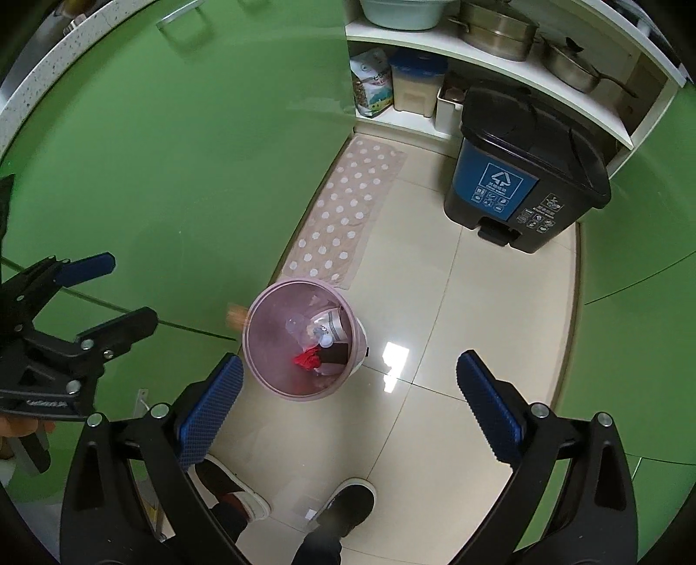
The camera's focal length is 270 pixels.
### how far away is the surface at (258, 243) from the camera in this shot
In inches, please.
Approximately 23.6 in

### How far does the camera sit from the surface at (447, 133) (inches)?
Approximately 30.4 in

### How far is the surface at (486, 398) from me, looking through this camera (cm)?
Approximately 8.0 cm

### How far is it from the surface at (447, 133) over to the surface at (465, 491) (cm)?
Approximately 114.0 cm

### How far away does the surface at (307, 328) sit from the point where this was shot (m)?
Approximately 0.609 m

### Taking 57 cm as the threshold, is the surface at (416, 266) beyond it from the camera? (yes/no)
Yes

